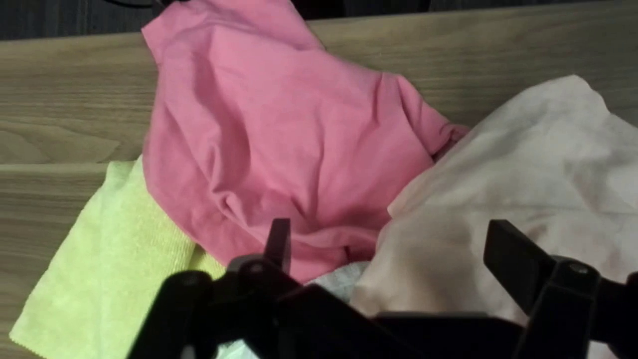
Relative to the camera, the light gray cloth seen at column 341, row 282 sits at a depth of 21.4 centimeters.
